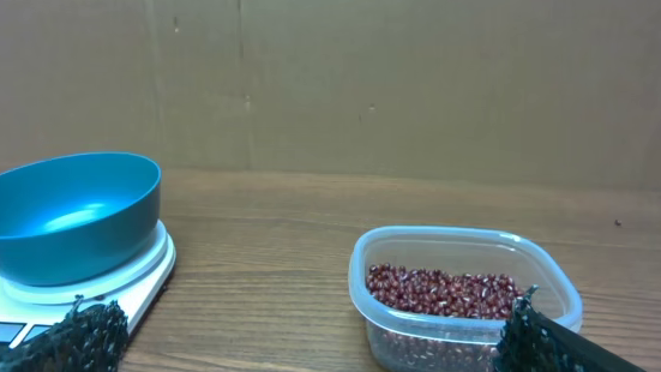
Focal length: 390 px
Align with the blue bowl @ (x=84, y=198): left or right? The blue bowl @ (x=84, y=198)? left.
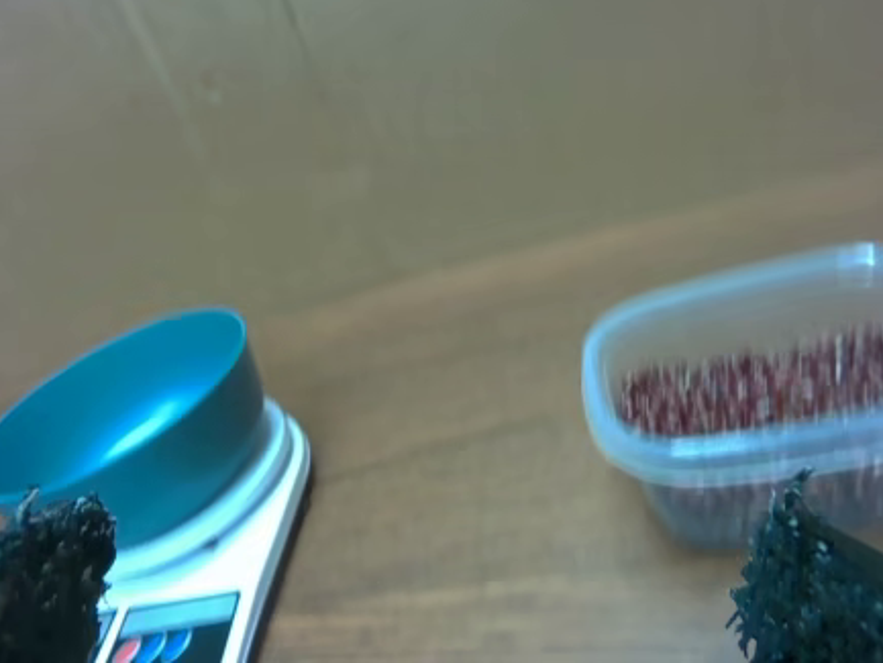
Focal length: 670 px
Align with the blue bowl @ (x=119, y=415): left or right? The blue bowl @ (x=119, y=415)? left.
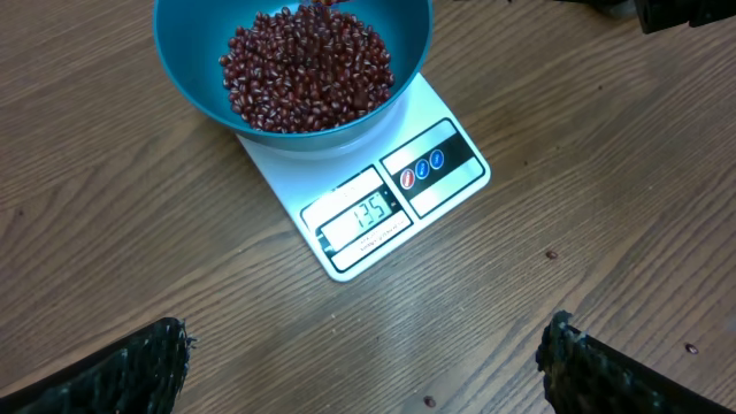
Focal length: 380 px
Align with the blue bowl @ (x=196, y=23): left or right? The blue bowl @ (x=196, y=23)? left.
